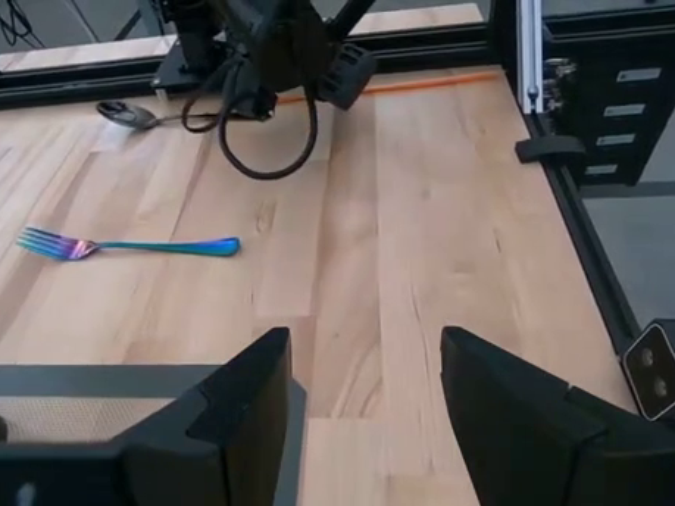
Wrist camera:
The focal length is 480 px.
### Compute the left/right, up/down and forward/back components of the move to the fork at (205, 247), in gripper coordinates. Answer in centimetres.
11.4 centimetres to the left, then 6.6 centimetres down, then 29.0 centimetres forward.

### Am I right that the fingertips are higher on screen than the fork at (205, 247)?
No.

